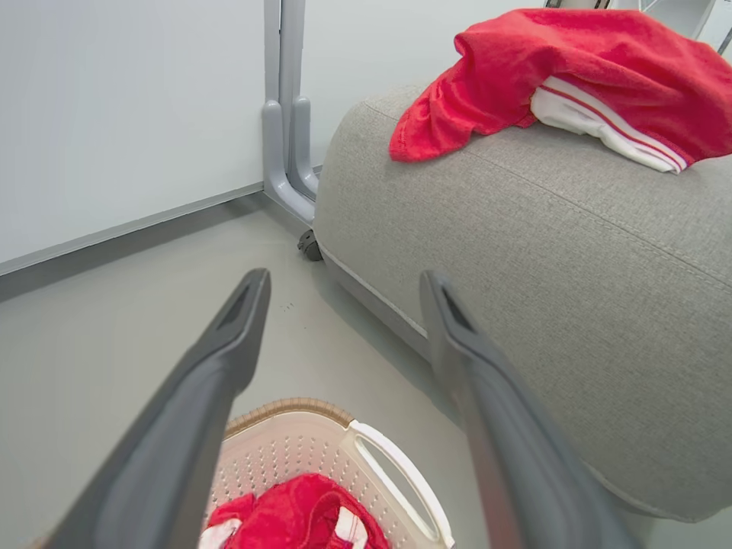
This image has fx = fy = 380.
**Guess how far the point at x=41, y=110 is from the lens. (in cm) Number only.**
40.9

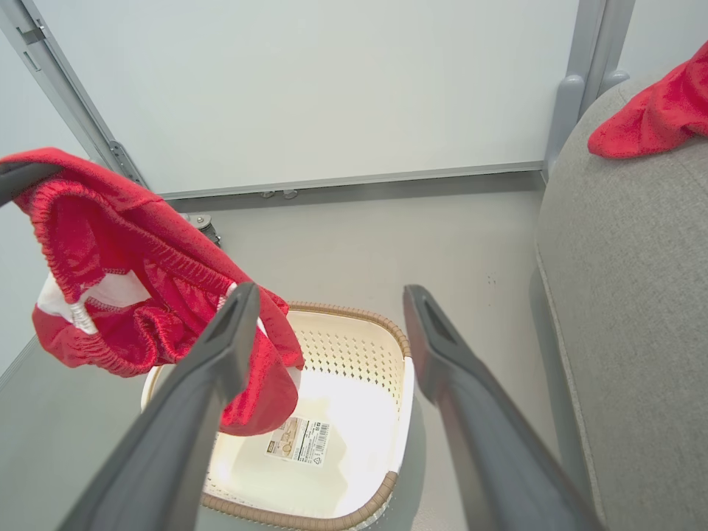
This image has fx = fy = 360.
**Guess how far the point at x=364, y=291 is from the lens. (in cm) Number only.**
67.3

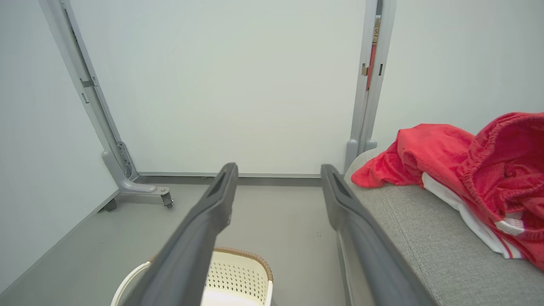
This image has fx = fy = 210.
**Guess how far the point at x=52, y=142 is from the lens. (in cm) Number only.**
59.7

